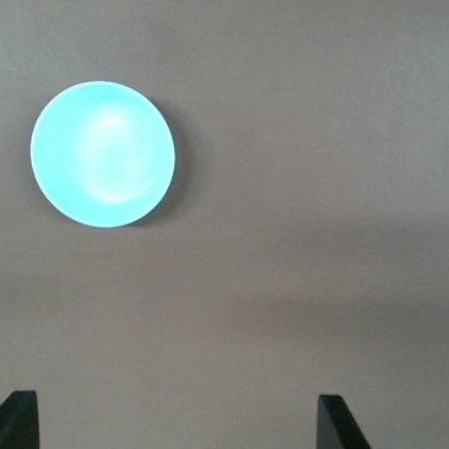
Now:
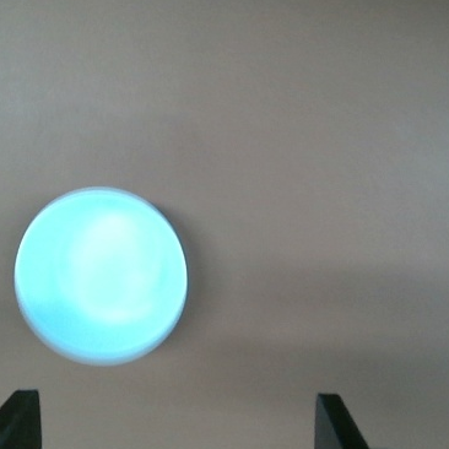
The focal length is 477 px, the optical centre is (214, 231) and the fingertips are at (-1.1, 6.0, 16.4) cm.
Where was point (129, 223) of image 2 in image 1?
[125, 115]
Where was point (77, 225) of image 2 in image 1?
[79, 117]
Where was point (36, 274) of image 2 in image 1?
[47, 161]
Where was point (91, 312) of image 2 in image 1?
[96, 192]
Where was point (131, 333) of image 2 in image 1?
[131, 207]
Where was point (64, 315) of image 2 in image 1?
[74, 196]
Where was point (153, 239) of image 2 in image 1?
[147, 129]
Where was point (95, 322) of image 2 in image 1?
[100, 201]
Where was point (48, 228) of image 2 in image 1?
[54, 120]
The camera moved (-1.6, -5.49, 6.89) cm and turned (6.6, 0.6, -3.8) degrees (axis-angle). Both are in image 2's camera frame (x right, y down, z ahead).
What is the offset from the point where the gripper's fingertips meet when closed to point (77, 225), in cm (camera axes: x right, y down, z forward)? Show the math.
In image 1: (79, 117)
Lens distortion: small
Without the rotation = (79, 117) rotated by (-6.6, -0.6, 3.8) degrees = (82, 165)
Disparity in y = 165 - 225 = -60 px
Pixels from centre = 165 - 231 = -66 px
Depth = (focal length · move down - pixels from centre · move ahead) / disparity = (477 · (-5.49) - (-66) · 6.89) / (-60) = (-2618.73 - (-454.74)) / (-60) = -2163.99 / (-60) = 36.1 cm
Right of the camera = (x - centre x) · depth / focal length = (77 - 214) · 36.1 / 477 = -10.4 cm
Down from the camera = (y - centre y) · depth / focal length = (225 - 231) · 36.1 / 477 = -0.5 cm
From the fingertips = (right, down, depth) - fingertips = (-10.4, -0.5, 36.1) - (-1.1, 6.0, 16.4) = (-9.3, -6.5, 19.7) cm
Between the fingers? no
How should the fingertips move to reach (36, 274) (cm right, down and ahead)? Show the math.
In image 1: (47, 161)
Lens distortion: small
Without the rotation = (47, 161) rotated by (-6.6, -0.6, 3.8) degrees = (46, 205)
Disparity in y = 205 - 274 = -69 px
Pixels from centre = 205 - 231 = -26 px
Depth = (focal length · move down - pixels from centre · move ahead) / disparity = (477 · (-5.49) - (-26) · 6.89) / (-69) = (-2618.73 - (-179.14)) / (-69) = -2439.59 / (-69) = 35.4 cm
Right of the camera = (x - centre x) · depth / focal length = (36 - 214) · 35.4 / 477 = -13.2 cm
Down from the camera = (y - centre y) · depth / focal length = (274 - 231) · 35.4 / 477 = 3.2 cm
From the fingertips = (right, down, depth) - fingertips = (-13.2, 3.2, 35.4) - (-1.1, 6.0, 16.4) = (-12.1, -2.8, 19.0) cm
Between the fingers? no
